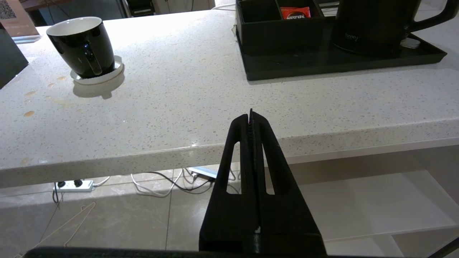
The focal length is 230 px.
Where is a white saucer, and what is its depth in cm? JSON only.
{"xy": [105, 78], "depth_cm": 40.7}
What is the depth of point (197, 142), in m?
0.287
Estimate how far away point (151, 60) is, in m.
0.455
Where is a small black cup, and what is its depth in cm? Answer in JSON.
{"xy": [83, 44], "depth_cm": 37.4}
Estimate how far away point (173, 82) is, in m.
0.390
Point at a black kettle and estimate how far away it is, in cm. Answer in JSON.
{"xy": [373, 25], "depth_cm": 38.8}
